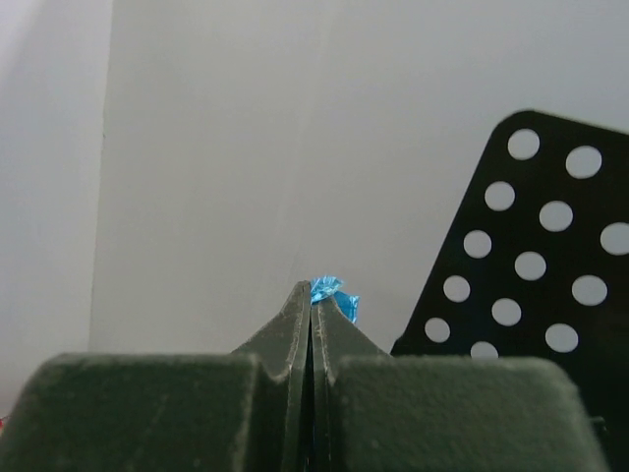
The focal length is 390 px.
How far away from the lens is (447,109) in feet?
1.589

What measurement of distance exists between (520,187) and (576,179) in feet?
0.123

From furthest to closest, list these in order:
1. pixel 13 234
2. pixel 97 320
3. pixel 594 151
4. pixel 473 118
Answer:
pixel 97 320 > pixel 13 234 > pixel 473 118 > pixel 594 151

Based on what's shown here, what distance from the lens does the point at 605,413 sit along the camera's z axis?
0.289 m

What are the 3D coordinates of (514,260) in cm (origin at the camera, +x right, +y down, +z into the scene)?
(16.2, 1.6, 31.1)

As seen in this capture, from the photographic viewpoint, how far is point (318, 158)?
0.566m

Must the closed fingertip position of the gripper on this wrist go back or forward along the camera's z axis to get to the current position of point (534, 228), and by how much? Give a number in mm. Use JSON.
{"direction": "forward", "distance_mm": 153}

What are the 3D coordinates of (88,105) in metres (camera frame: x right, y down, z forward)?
(-0.392, -0.234, 0.664)

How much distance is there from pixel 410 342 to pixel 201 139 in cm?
47.2

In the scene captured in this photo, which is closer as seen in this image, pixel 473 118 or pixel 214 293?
pixel 473 118

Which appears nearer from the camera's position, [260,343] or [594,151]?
[260,343]

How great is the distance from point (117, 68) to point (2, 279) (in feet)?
1.344

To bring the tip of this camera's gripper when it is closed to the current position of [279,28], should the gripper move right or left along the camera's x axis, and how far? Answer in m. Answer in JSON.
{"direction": "left", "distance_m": 0.049}

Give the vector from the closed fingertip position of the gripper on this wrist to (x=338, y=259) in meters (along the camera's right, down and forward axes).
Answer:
(0.037, 0.009, 0.437)

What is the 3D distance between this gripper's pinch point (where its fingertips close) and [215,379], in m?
0.117

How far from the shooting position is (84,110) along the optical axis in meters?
0.658

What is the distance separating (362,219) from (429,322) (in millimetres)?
236

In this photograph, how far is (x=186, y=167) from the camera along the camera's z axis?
2.171ft

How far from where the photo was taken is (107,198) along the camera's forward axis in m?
0.746

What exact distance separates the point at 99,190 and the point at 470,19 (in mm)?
693

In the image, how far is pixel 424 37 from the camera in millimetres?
479

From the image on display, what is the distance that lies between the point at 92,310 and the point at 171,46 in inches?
22.54

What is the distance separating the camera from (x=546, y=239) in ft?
0.979

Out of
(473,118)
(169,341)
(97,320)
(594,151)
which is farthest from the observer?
(97,320)

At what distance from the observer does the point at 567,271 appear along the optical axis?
0.294 meters

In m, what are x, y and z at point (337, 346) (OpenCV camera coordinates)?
(0.005, 0.023, 0.085)

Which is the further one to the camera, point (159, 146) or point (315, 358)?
point (159, 146)
